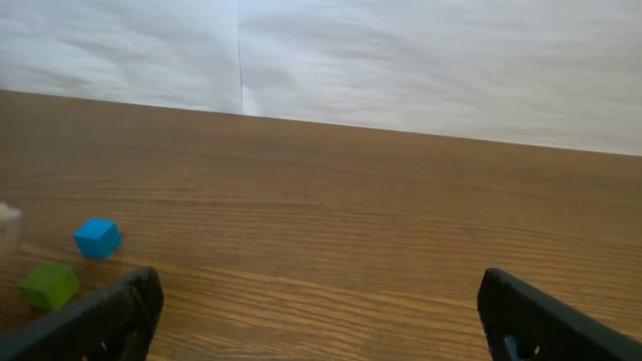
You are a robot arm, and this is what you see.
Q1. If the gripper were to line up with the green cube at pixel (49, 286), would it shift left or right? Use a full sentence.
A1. Compared with the jaws, the green cube at pixel (49, 286) is off to the left.

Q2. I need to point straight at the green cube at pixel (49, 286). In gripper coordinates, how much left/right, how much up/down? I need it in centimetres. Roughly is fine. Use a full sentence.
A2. The alignment correction needed for the green cube at pixel (49, 286) in the end effector's frame is 22 cm to the left and 12 cm down.

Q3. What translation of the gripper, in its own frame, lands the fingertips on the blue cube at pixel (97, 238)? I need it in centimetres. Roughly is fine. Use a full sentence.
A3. Measured from the fingertips in the gripper's frame, the blue cube at pixel (97, 238) lies 22 cm to the left, 12 cm down and 17 cm forward.

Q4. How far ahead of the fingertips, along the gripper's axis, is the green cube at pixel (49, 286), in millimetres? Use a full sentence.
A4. Along the gripper's pointing direction, the green cube at pixel (49, 286) lies ahead of the fingertips by 112 mm.

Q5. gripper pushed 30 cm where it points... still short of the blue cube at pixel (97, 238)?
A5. No.

